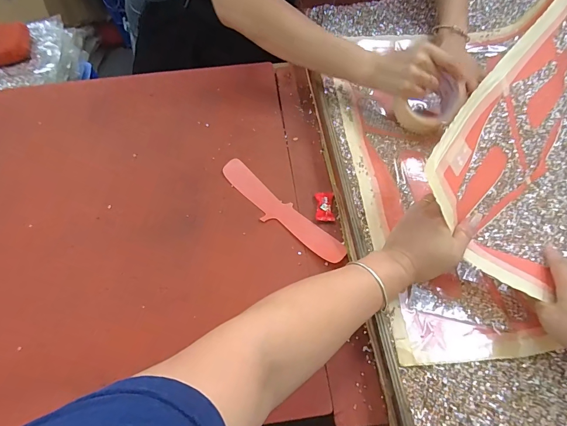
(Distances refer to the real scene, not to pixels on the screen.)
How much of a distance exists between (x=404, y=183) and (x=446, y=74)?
0.18 m

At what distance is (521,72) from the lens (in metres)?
0.45

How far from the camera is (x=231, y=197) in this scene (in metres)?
0.52

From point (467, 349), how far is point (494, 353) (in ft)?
0.10

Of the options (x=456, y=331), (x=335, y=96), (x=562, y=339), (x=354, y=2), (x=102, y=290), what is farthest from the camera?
(x=354, y=2)

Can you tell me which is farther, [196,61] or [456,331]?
[196,61]

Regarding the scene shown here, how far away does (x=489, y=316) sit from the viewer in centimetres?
40.9

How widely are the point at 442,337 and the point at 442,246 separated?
11.1cm

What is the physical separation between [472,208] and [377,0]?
1.841 feet

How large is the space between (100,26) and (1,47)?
3.106ft

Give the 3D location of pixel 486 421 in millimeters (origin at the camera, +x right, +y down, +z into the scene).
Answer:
(210, 216, 357)

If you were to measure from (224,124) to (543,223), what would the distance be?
493mm

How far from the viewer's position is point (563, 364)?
379 millimetres

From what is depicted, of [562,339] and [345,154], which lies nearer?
[562,339]

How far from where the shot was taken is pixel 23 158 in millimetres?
582

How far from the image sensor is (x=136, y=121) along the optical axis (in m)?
0.58

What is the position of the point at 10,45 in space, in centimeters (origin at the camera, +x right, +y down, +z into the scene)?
(-69.5, -42.7, 87.8)

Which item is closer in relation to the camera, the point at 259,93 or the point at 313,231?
the point at 313,231

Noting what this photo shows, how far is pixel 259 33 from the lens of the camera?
0.54 metres

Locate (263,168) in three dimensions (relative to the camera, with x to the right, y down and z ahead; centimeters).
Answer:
(-3.2, -7.0, 54.1)

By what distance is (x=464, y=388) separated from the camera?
0.37m

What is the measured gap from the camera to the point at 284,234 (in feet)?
1.59

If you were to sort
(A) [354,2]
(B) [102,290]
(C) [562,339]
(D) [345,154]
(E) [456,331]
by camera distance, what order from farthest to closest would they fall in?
1. (A) [354,2]
2. (D) [345,154]
3. (B) [102,290]
4. (E) [456,331]
5. (C) [562,339]
